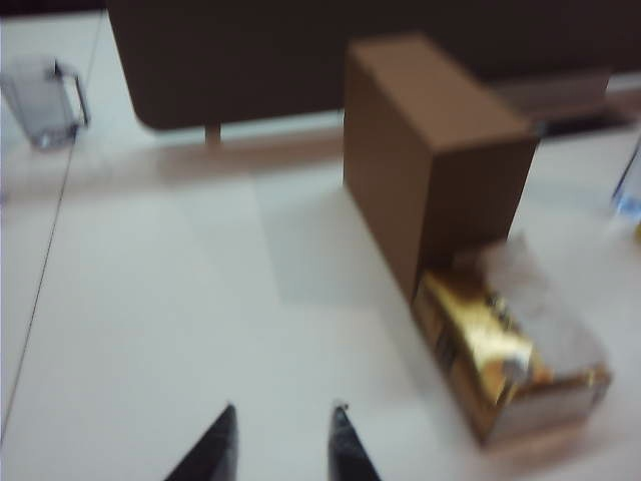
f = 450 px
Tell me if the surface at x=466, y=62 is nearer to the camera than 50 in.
yes
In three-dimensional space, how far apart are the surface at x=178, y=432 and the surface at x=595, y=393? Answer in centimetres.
32.2 cm or so.
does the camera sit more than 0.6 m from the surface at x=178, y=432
no
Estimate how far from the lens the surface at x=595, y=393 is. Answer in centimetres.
It's about 35.0 cm away.
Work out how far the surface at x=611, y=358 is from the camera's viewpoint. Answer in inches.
Estimated at 16.4 in.
